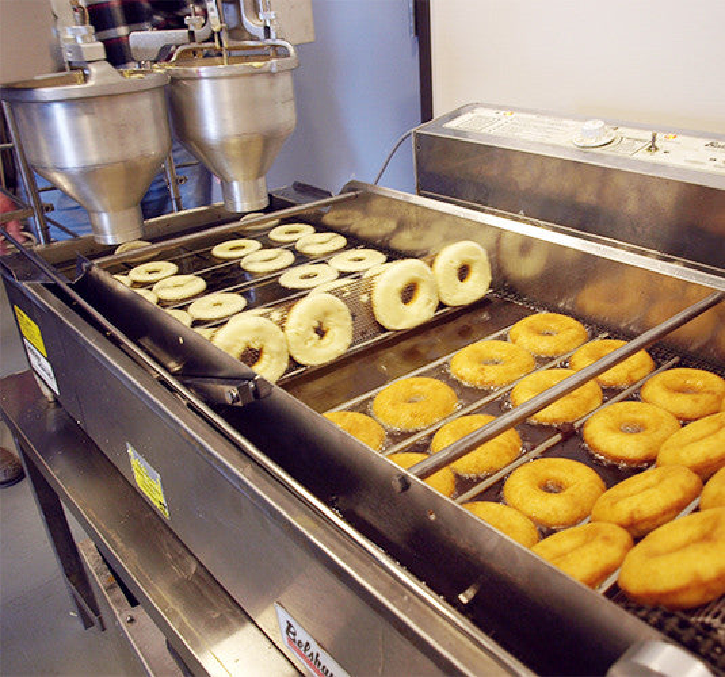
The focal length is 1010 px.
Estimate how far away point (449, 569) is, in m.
0.830
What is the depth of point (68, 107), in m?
1.016
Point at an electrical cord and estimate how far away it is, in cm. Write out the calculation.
Location: (392, 155)
Opposite edges: (373, 184), (413, 127)
Span in the image = sqrt((413 - 373)^2 + (184 - 127)^2) = 70 px
Real span: about 12.4 cm
Distance from the camera = focal length * real span / span in the image = 1010 * 12.4 / 70 = 178.9 cm
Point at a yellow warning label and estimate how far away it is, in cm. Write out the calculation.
Location: (148, 479)
Opposite edges: (126, 443), (168, 516)
Span in the image = sqrt((168 - 126)^2 + (516 - 443)^2) = 84 px
Real span: about 9.1 cm
Distance from the camera = focal length * real span / span in the image = 1010 * 9.1 / 84 = 109.4 cm
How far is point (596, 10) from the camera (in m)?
1.716
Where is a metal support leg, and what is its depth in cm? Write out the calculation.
Location: (63, 543)
Opposite edges: (14, 435), (99, 628)
Span in the image = sqrt((99 - 14)^2 + (628 - 435)^2) = 211 px
Real span: about 32.8 cm
Distance from the camera = focal length * real span / span in the image = 1010 * 32.8 / 211 = 157.0 cm
